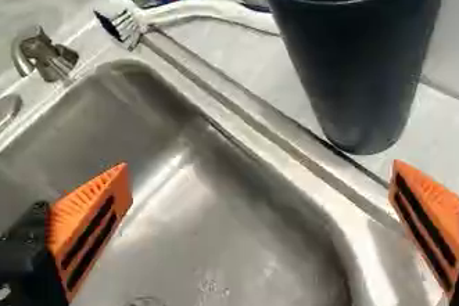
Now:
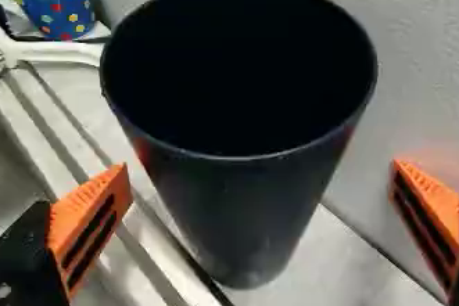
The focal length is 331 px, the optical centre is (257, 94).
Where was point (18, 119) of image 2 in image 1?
[164, 68]
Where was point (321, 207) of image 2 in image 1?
[424, 84]
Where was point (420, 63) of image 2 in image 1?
out of view
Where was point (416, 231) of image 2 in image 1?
on the gripper
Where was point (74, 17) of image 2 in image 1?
out of view
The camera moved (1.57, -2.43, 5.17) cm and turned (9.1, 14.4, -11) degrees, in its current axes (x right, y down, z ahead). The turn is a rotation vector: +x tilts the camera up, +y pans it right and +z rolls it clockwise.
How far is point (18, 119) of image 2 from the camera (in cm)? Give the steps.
Same point in image 1: (164, 68)
Lens distortion: small
Without the rotation = (164, 68) rotated by (-9.1, -14.4, 11) degrees = (69, 93)
Parallax in x = 69 − 18 = 51 px
Pixels from centre = 69 − 257 = -188 px
Depth = (focal length × move right − pixels from centre × move ahead) / parallax = (331 × 1.57 − (-188) × 5.17) / 51 = (519.67 − (-971.96)) / 51 = 1491.63 / 51 = 29.2 cm
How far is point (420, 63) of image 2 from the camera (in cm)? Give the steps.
Same point in image 1: out of view, so can't triangulate
Estimated depth ≈ 13.6 cm
